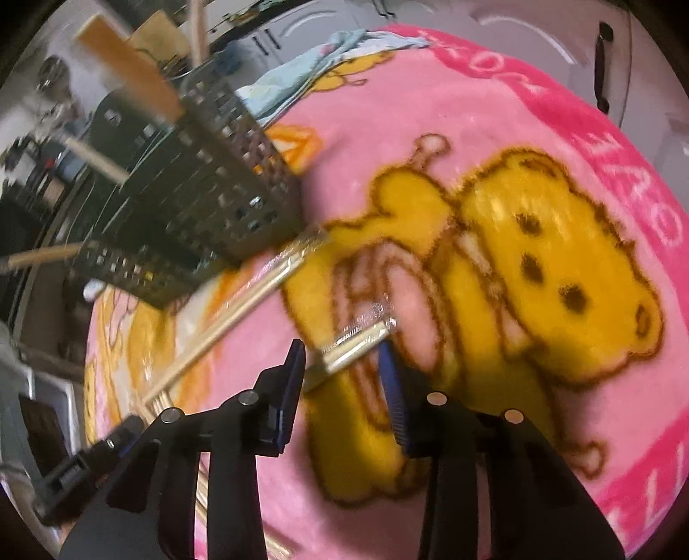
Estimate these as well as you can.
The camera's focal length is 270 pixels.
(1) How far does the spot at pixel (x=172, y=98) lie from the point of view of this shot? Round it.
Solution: approx. 7 cm
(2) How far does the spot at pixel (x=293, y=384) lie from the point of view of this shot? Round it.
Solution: approx. 9 cm
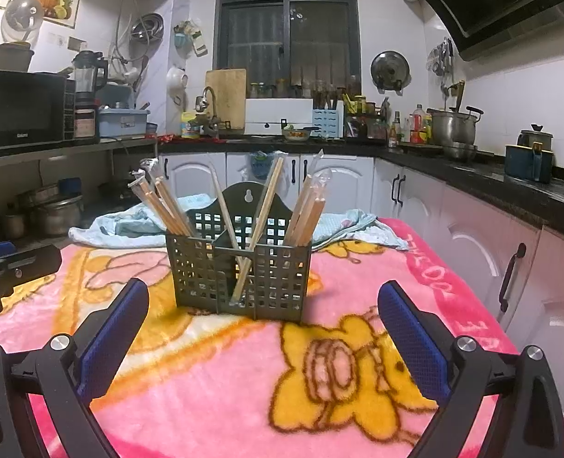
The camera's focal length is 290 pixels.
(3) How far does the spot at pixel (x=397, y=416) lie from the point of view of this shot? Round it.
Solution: approx. 20 cm
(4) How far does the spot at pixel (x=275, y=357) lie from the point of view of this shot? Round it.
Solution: approx. 29 cm
